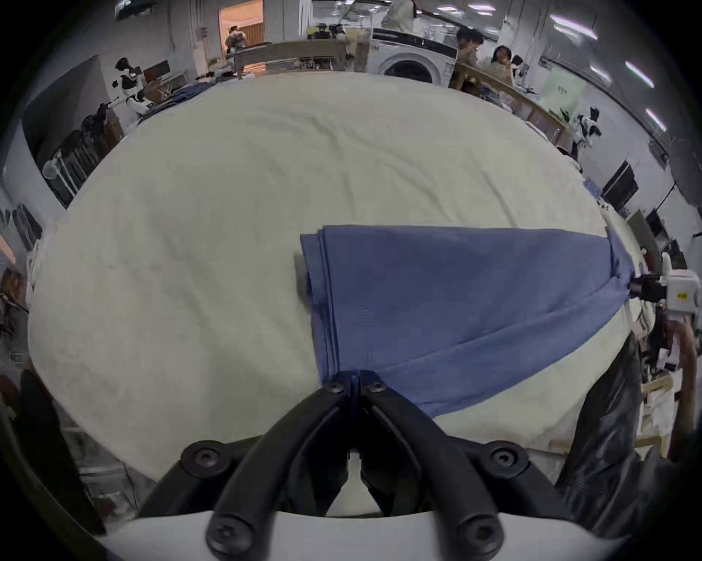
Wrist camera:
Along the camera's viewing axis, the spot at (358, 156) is 19.9cm out.
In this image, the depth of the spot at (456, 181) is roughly 19.8cm.
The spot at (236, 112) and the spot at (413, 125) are 31.8cm apart.
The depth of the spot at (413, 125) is 26.2cm.
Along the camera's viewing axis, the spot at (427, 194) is 18.2cm out.
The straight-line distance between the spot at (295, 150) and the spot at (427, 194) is 14.9cm.
